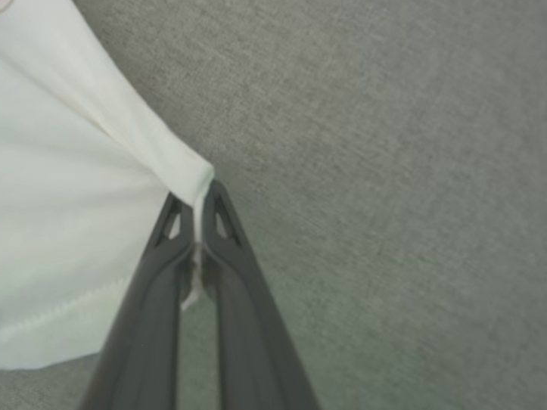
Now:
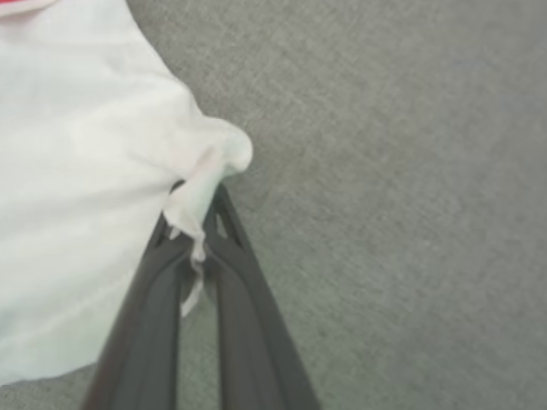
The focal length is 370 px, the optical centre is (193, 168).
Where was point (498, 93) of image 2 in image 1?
[431, 29]
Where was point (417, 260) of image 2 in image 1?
[360, 203]
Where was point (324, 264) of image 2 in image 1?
[262, 215]
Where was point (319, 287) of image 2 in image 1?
[259, 238]
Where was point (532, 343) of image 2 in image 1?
[497, 279]
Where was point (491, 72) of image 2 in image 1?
[421, 9]
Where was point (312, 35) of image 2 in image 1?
out of view
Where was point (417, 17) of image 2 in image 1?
out of view
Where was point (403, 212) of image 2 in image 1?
[341, 155]
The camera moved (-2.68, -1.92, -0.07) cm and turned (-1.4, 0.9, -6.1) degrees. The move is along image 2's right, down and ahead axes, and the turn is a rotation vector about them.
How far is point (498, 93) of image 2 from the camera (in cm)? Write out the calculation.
In image 1: (431, 29)
Lens distortion: too large to triangulate
Depth by eye: about 15.3 cm
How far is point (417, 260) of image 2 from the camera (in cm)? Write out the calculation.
In image 1: (360, 203)
Lens distortion: small
With the camera's turn undone = (360, 203) rotated by (1.4, -0.9, 6.1) degrees = (349, 211)
Shift in x = 349 - 417 = -68 px
Pixels from centre = 349 - 193 = 156 px
Depth = (focal length * move right - pixels from centre * move ahead) / shift = (370 * (-2.68) - 156 * (-0.07)) / (-68) = (-991.6 - (-10.92)) / (-68) = -980.68 / (-68) = 14.4 cm
